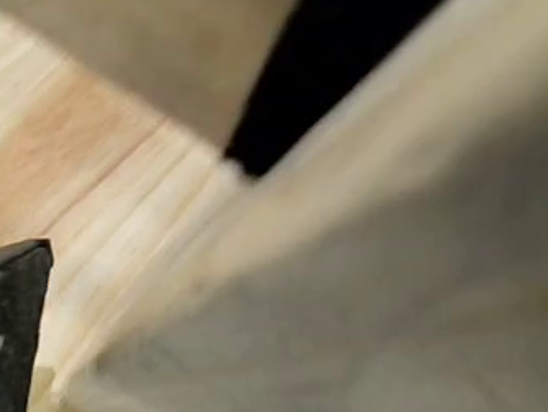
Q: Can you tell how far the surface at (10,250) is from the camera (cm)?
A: 8.1 cm or so.
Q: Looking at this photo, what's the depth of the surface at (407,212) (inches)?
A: The camera is 1.5 in from the surface at (407,212).
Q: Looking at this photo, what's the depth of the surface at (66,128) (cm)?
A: Estimated at 19.4 cm.
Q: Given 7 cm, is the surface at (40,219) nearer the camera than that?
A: No.
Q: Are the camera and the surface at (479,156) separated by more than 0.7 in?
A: Yes.
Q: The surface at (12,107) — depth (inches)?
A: Close to 7.5 in.
